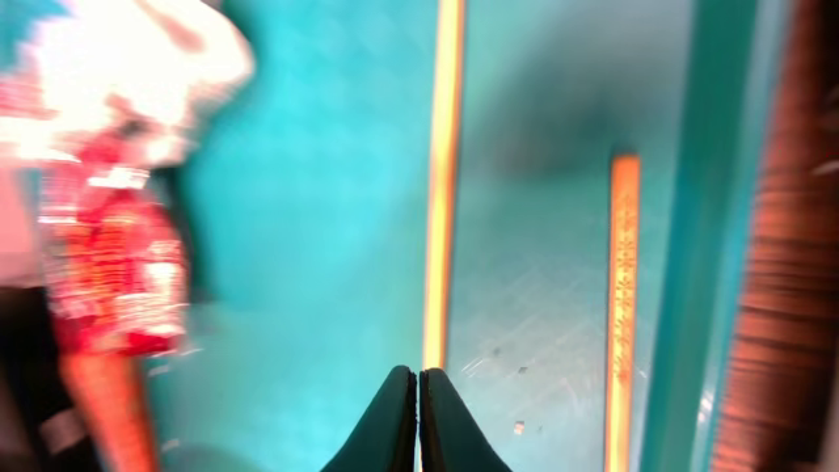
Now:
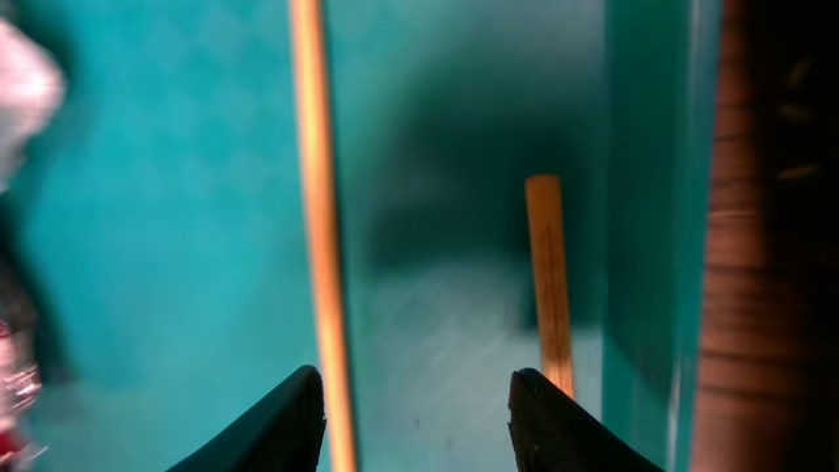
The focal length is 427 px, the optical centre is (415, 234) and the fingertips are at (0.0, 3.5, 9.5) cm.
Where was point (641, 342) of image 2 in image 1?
[693, 284]
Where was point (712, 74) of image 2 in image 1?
[773, 76]
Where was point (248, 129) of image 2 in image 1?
[389, 105]
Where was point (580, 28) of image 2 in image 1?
[670, 29]
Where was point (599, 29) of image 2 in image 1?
[686, 31]
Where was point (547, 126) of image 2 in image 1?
[635, 111]
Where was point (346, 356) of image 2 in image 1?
[447, 286]
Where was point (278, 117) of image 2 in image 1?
[414, 97]
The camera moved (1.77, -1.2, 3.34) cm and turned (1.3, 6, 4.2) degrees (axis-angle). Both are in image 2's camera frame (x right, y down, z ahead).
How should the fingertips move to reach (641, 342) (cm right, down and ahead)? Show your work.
Same point in image 1: (693, 284)
Lens distortion: small
With the camera's turn undone = (693, 284) rotated by (-1.3, -6, -4.2) degrees = (637, 273)
Disparity in y = 273 - 342 = -69 px
Pixels from centre = 273 - 234 = 39 px
Depth = (focal length * move down - pixels from centre * move ahead) / disparity = (427 * (-1.2) - 39 * 3.34) / (-69) = (-512.4 - 130.26) / (-69) = -642.66 / (-69) = 9.3 cm
Right of the camera = (x - centre x) * depth / focal length = (641 - 415) * 9.3 / 427 = 4.9 cm
Down from the camera = (y - centre y) * depth / focal length = (342 - 234) * 9.3 / 427 = 2.4 cm
From the fingertips = (right, down, depth) - fingertips = (4.9, 2.4, 9.3) - (0.0, 3.5, 9.5) = (4.9, -1.1, -0.2) cm
If I closed now, would that point be between the fingertips? maybe
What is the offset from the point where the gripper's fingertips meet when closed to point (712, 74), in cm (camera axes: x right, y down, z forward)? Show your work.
Same point in image 1: (773, 76)
Lens distortion: small, but there's too little parallax to triangulate reliably
Depth ~ 7.5 cm
Right of the camera = (x - centre x) * depth / focal length = (712 - 415) * 7.5 / 427 = 5.2 cm
Down from the camera = (y - centre y) * depth / focal length = (74 - 234) * 7.5 / 427 = -2.8 cm
From the fingertips = (right, down, depth) - fingertips = (5.2, -2.8, 7.5) - (0.0, 3.5, 9.5) = (5.2, -6.3, -2.0) cm
If I closed now, would that point be between the fingertips? no
